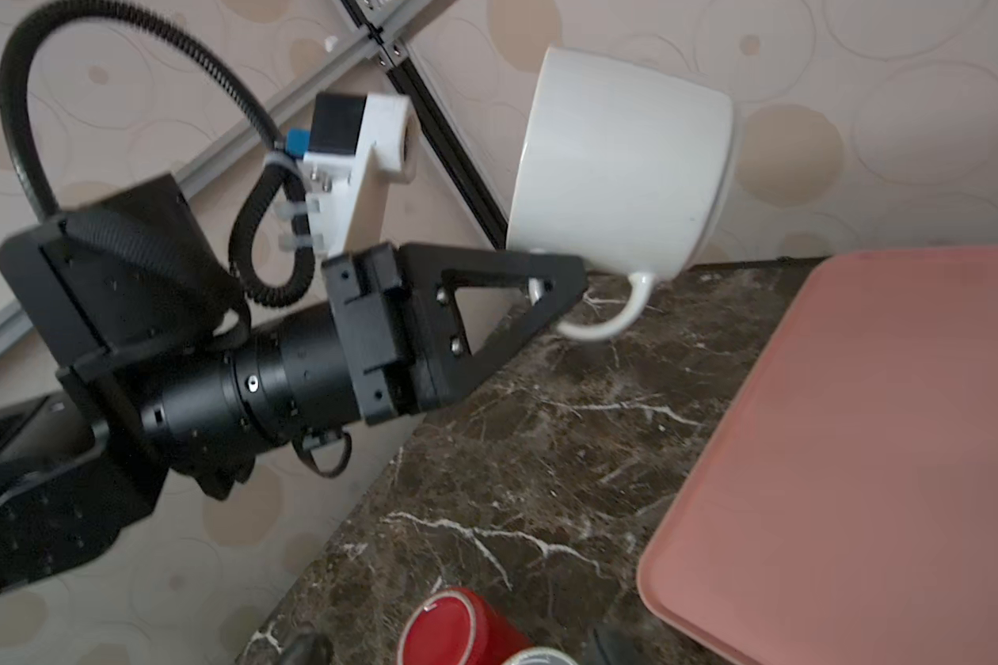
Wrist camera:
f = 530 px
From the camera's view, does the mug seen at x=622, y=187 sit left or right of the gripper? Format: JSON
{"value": "right"}
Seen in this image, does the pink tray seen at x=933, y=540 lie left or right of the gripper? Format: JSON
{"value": "right"}
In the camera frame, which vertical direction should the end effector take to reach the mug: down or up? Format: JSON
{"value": "up"}
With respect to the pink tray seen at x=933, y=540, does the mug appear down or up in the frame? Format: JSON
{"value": "up"}
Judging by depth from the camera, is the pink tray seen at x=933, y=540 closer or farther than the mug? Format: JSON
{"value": "farther"}
